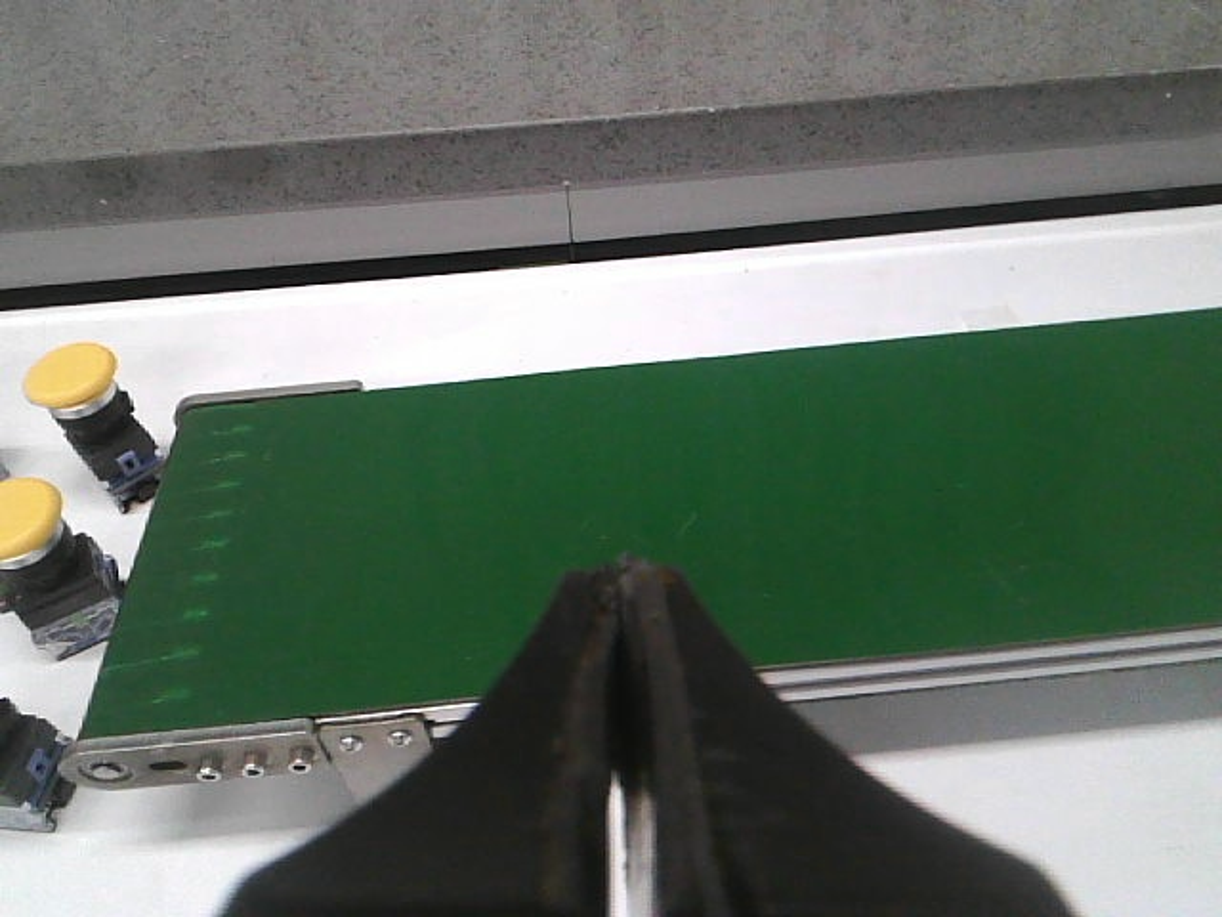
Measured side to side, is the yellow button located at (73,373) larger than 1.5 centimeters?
yes
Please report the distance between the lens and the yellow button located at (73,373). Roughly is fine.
41 centimeters
